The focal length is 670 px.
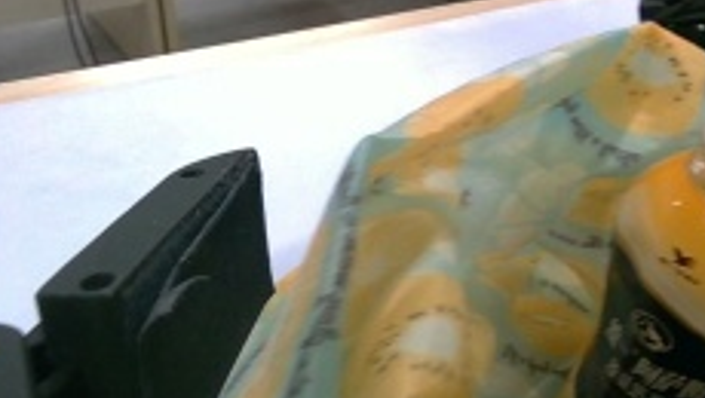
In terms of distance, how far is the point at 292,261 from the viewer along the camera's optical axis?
0.333 meters

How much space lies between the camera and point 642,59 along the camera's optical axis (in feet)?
0.721

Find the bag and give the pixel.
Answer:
(455, 280)

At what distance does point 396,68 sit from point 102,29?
4.167 ft

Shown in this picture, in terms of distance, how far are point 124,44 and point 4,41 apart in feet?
0.778

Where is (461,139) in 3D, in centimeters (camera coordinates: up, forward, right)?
(1.8, 20.2, 3.4)

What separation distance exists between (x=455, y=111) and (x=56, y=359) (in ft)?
0.480

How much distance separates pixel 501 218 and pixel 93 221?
0.689 feet

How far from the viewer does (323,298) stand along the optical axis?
0.156 meters

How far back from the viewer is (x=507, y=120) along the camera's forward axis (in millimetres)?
220

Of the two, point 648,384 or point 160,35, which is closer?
point 648,384

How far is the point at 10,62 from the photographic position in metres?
1.526

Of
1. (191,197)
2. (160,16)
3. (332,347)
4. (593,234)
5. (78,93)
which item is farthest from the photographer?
(160,16)

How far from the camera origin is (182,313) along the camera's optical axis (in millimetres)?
77

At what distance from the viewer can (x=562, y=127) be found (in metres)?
0.231

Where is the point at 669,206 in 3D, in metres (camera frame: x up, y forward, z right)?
(-0.002, 0.167, 0.084)

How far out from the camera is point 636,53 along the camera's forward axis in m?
0.220

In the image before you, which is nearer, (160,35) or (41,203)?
(41,203)
